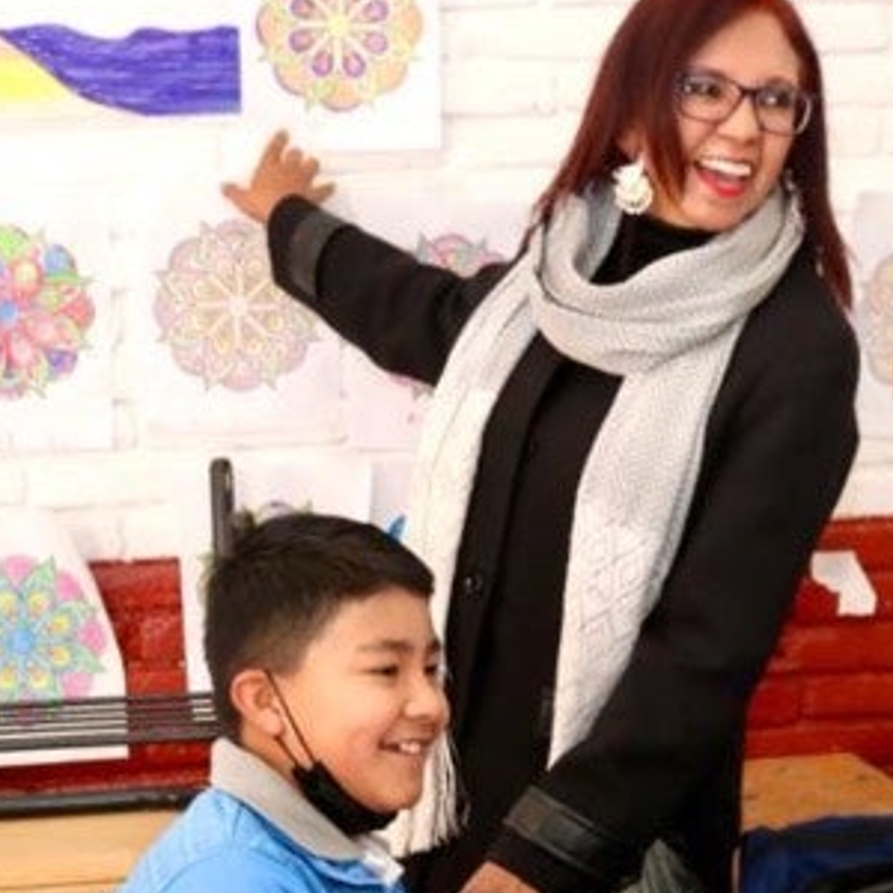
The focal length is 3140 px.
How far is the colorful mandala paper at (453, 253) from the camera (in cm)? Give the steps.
Edge pixels: (420, 239), (496, 264)
Physical span ≈ 9.9 cm
Apparent span = √((496 - 420)² + (264 - 239)²) = 80 px
Distance from the camera = focal length · physical span / apparent span = 3140 · 9.9 / 80 = 388.6 cm
